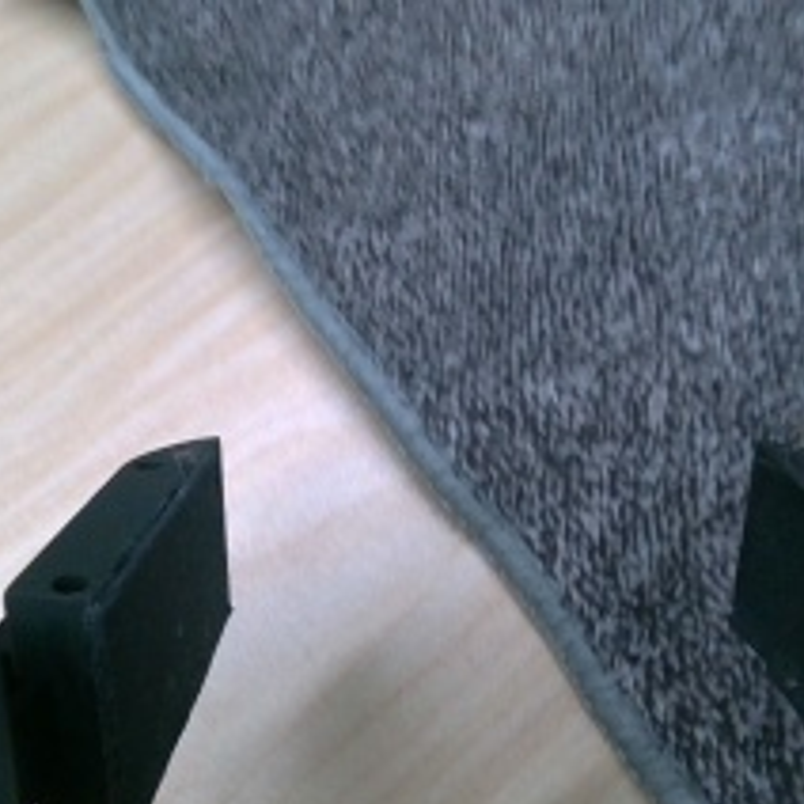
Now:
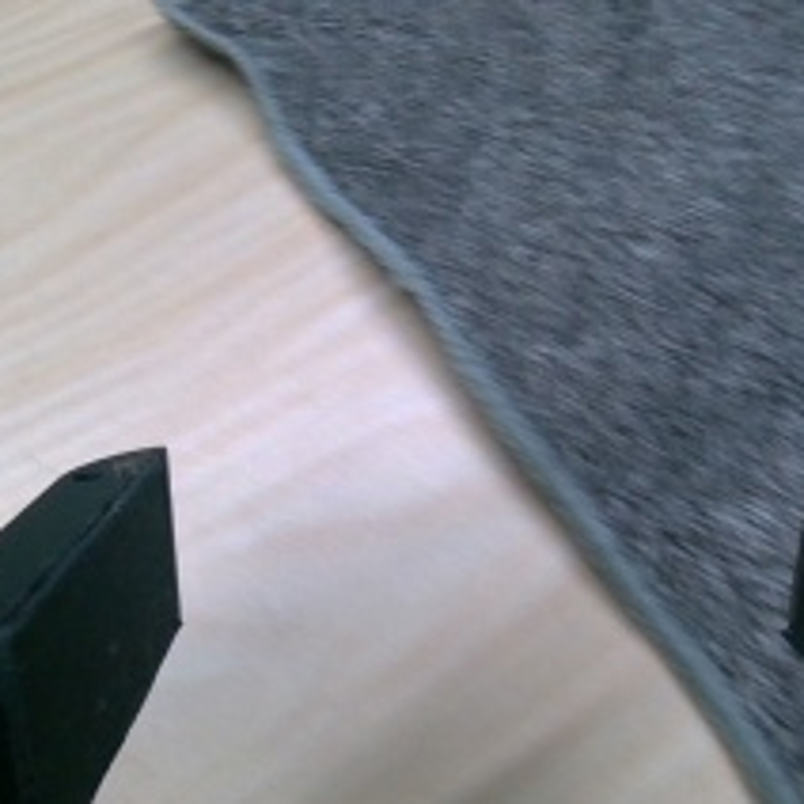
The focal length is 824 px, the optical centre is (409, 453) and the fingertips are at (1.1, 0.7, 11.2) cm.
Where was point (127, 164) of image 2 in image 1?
out of view
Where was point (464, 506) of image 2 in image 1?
[350, 529]
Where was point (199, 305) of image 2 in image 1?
[54, 335]
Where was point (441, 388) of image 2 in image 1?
[323, 394]
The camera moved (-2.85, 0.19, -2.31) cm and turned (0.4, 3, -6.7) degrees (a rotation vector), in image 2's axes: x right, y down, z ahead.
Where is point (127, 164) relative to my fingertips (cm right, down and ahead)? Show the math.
In image 1: out of view, so can't triangulate
Depth ~ 19.9 cm
Right of the camera = (x - centre x) * depth / focal length = (127 - 409) * 19.9 / 824 = -6.8 cm
Down from the camera = (y - centre y) * depth / focal length = (164 - 453) * 19.9 / 824 = -7.0 cm
From the fingertips = (right, down, depth) - fingertips = (-6.8, -7.0, 19.9) - (1.1, 0.7, 11.2) = (-7.9, -7.7, 8.7) cm
Between the fingers? no
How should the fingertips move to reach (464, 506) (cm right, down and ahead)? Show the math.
In image 1: (350, 529)
Lens distortion: small
With the camera's turn undone = (350, 529) rotated by (-0.4, -3, 6.7) degrees = (298, 525)
Disparity in x = 298 - 464 = -166 px
Pixels from centre = 298 - 409 = -111 px
Depth = (focal length * move right - pixels from centre * move ahead) / disparity = (824 * (-2.85) - (-111) * (-2.31)) / (-166) = (-2348.4 - 256.41) / (-166) = -2604.81 / (-166) = 15.7 cm
Right of the camera = (x - centre x) * depth / focal length = (464 - 409) * 15.7 / 824 = 1.0 cm
Down from the camera = (y - centre y) * depth / focal length = (506 - 453) * 15.7 / 824 = 1.0 cm
From the fingertips = (right, down, depth) - fingertips = (1.0, 1.0, 15.7) - (1.1, 0.7, 11.2) = (-0.1, 0.3, 4.5) cm
Between the fingers? no
